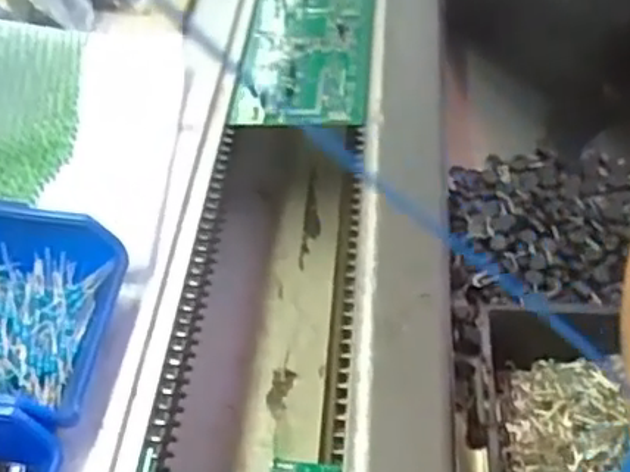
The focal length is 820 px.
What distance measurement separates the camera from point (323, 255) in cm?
61.4

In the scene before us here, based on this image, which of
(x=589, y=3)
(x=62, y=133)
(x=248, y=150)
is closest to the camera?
(x=62, y=133)

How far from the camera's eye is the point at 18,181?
523 mm

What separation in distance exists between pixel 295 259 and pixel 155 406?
0.732ft

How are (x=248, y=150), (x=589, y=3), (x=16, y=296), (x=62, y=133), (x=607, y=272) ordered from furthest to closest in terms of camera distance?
1. (x=248, y=150)
2. (x=589, y=3)
3. (x=62, y=133)
4. (x=607, y=272)
5. (x=16, y=296)

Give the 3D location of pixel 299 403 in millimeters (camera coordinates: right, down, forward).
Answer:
(-11, 109, 537)

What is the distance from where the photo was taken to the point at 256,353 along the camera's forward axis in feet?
1.87

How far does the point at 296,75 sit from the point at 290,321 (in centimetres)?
17.9

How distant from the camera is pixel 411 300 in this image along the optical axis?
44.8 centimetres

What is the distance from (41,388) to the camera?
1.338 ft

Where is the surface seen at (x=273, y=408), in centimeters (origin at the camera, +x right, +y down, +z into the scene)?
(-2.8, 11.1, 53.5)

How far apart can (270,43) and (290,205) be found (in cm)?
13.1

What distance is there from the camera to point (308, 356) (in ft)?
1.83

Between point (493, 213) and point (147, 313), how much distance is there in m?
0.23

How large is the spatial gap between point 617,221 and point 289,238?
236mm

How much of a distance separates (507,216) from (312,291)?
0.472 ft

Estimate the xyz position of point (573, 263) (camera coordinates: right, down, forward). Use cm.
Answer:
(15.2, 1.7, 51.5)

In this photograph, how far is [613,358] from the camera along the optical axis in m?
0.45

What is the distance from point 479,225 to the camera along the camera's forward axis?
531 millimetres

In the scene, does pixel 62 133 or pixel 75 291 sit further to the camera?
pixel 62 133

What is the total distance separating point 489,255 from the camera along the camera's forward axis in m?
0.52

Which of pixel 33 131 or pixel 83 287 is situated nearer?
pixel 83 287

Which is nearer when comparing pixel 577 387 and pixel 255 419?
pixel 577 387
